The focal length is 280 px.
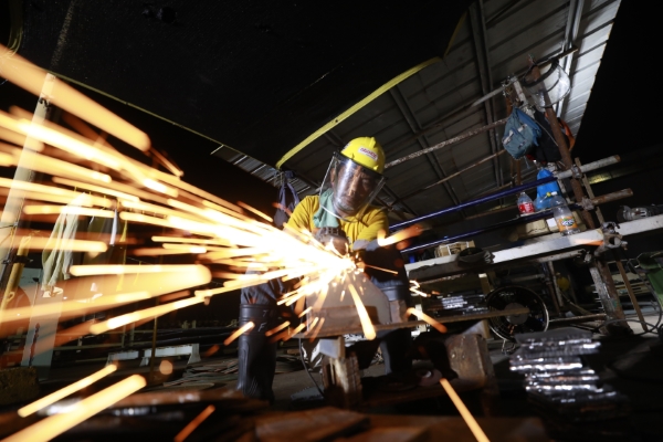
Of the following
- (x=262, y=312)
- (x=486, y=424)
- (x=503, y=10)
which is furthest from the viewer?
(x=503, y=10)

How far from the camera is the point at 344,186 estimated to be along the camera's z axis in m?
2.76

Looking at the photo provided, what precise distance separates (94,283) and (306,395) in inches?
152

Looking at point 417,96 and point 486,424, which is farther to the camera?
point 417,96

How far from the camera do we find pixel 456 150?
7395mm

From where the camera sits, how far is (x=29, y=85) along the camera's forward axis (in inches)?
124

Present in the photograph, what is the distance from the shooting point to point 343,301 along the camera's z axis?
2.19 m

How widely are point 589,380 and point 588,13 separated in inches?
267

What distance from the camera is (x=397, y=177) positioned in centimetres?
726

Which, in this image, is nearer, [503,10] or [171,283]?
[503,10]

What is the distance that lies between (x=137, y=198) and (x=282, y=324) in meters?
4.59

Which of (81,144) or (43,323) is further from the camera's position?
(81,144)

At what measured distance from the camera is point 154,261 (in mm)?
4578

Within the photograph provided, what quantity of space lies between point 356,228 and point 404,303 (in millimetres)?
1020

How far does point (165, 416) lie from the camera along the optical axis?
1262 millimetres

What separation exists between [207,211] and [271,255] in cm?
484

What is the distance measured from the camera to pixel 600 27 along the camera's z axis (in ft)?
17.4

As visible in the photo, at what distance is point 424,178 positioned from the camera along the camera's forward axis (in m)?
8.00

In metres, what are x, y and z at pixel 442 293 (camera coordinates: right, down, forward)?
(2.47, 1.61, 6.25)

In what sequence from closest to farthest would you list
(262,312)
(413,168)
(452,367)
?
(452,367) < (262,312) < (413,168)

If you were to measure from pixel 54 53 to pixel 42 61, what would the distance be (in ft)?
0.58

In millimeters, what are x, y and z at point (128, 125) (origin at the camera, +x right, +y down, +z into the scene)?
(-5323, -2509, 7387)

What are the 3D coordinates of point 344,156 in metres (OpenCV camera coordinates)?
(0.13, -0.64, 2.78)
